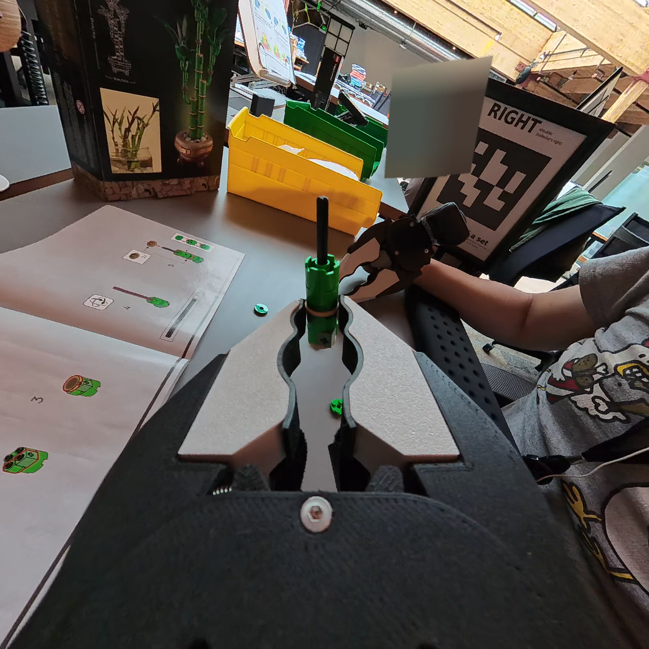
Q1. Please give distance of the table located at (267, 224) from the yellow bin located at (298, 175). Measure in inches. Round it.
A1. 4 in

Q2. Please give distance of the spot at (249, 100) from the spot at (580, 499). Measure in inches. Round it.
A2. 57 in

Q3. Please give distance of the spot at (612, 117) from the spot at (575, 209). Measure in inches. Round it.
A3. 231 in

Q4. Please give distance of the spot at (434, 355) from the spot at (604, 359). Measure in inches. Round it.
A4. 7 in

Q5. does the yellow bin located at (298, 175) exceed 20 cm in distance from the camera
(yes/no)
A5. yes

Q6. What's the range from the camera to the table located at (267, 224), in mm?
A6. 467 mm

